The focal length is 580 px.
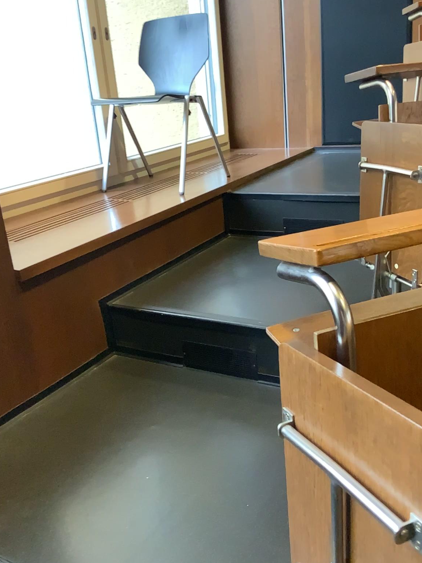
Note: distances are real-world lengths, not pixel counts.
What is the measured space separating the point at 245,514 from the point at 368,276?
939mm

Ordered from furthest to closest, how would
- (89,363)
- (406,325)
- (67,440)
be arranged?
1. (89,363)
2. (67,440)
3. (406,325)

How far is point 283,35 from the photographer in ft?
12.5

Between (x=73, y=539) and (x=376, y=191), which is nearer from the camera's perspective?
(x=73, y=539)

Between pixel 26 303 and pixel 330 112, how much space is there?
8.72 feet

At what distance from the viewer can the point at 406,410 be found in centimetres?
59

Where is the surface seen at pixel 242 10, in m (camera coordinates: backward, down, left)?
(-3.89, -1.81, -0.21)

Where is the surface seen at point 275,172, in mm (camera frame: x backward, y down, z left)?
(-3468, -652, -387)

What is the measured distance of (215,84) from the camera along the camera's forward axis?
4145 millimetres

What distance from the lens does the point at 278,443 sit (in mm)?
1584

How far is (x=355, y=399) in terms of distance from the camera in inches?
25.9

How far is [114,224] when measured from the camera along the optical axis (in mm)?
2338

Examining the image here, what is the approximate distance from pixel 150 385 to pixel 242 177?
1679 mm

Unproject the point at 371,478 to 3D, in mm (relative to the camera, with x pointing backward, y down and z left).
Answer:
(-661, 224, -183)

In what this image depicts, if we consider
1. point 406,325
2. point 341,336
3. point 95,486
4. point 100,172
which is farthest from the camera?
point 100,172

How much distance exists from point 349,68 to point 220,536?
3168mm

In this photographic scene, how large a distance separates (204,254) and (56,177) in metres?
0.82

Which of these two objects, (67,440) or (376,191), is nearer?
(376,191)

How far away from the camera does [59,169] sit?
9.44 feet

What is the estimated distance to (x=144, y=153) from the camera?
3.48m

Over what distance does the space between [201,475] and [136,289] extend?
3.21ft

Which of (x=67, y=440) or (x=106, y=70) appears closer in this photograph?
(x=67, y=440)

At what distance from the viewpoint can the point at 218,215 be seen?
9.90ft
